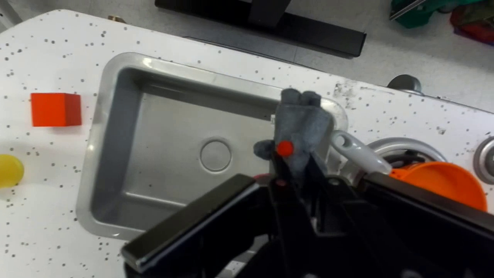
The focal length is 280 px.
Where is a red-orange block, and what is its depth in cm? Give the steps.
Location: (55, 106)
Edges: (56, 93), (56, 126)
Span in pixels = 126 − 93 = 33 px
True span ≈ 2.9 cm
Depth = focal length × true span / span in pixels = 280 × 2.9 / 33 = 24.6 cm
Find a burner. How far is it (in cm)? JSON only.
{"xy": [403, 151], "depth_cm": 29.5}
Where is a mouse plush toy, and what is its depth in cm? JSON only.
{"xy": [302, 119], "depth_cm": 15.9}
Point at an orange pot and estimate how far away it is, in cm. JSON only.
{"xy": [440, 177], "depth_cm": 26.6}
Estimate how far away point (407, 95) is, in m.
0.291
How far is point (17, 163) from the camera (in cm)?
27.2
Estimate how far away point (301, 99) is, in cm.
16.3
